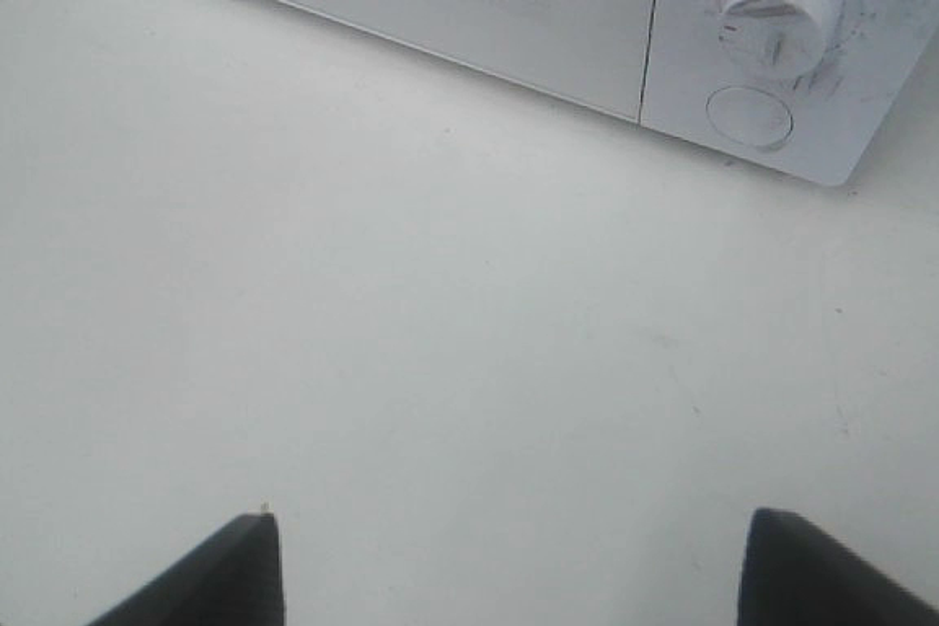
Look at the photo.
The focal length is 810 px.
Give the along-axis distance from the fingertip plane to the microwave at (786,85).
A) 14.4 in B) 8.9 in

B) 8.9 in

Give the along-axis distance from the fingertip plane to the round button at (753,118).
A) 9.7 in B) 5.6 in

A) 9.7 in

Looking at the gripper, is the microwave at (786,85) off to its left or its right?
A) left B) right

B) right

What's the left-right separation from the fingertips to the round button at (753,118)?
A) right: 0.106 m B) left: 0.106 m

A) right: 0.106 m

